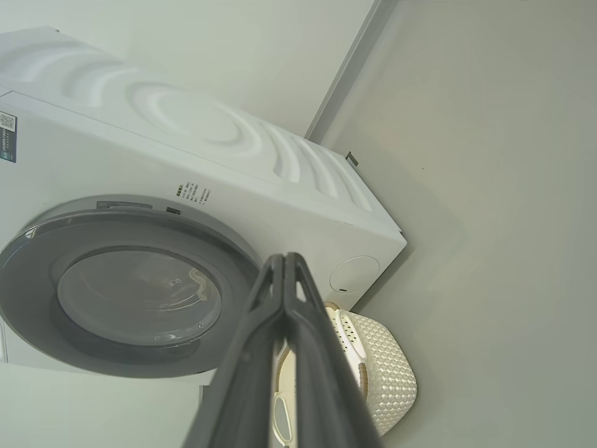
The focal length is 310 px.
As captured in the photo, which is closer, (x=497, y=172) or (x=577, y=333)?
(x=577, y=333)

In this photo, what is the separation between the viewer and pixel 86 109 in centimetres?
37.7

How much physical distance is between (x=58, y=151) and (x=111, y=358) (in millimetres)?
375

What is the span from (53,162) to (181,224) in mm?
168

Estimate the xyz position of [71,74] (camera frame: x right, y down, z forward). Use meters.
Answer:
(-0.329, -0.216, 0.426)

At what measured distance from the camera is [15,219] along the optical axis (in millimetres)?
391

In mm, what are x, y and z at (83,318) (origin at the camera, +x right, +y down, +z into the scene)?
(-368, 163, 511)

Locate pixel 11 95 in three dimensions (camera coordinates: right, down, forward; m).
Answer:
(-0.331, -0.149, 0.333)

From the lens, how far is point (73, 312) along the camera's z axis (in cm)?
49.8

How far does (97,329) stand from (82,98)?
38.4 cm

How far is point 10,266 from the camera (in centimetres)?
38.7

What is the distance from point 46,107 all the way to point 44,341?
37.1 cm

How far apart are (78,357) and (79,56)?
50.5 centimetres

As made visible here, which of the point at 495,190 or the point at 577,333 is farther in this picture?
the point at 495,190

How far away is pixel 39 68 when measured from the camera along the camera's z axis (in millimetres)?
402

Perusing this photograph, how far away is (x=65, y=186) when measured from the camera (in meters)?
0.375

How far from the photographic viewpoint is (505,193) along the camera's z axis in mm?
480

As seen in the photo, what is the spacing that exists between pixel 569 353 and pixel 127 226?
0.528 metres

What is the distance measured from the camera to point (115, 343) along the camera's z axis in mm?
548

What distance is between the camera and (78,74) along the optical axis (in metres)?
0.436
